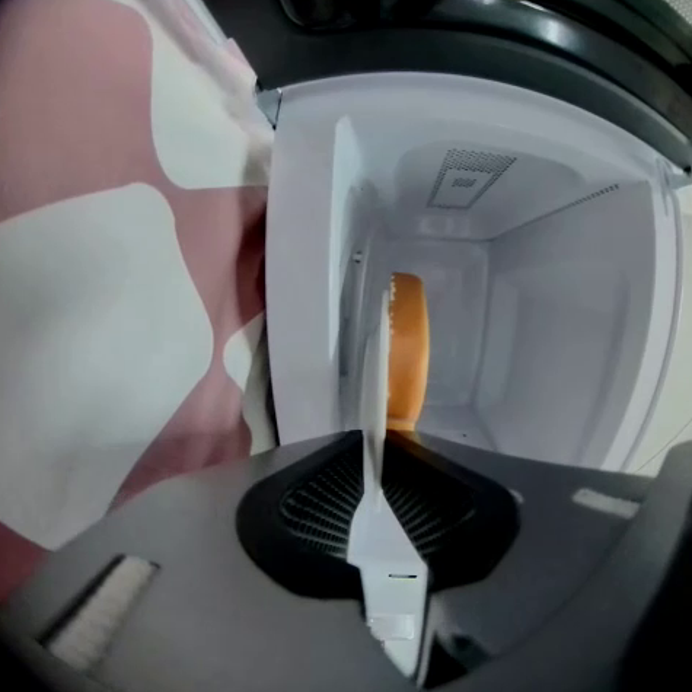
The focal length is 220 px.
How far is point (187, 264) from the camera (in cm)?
6.1
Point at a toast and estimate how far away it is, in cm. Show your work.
Position in the image: (410, 344)
Edge pixels: (389, 352), (429, 353)
Apparent size = √((429 - 389)² + (353 - 352)²) = 40 px
Actual size ≈ 2.1 cm
Depth = focal length · actual size / apparent size = 220 · 2.1 / 40 = 11.6 cm
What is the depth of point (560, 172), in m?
0.100
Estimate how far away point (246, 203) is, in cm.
8.8
